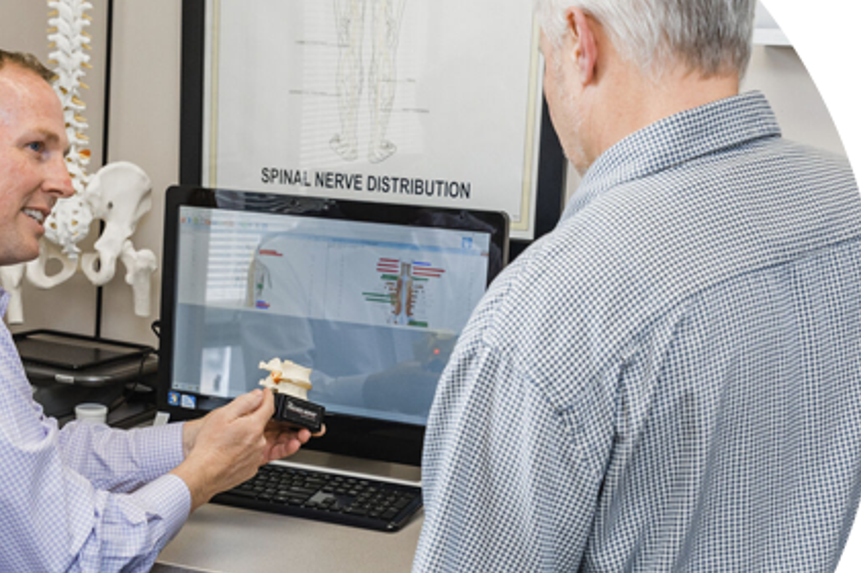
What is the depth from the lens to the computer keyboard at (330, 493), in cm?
180.2
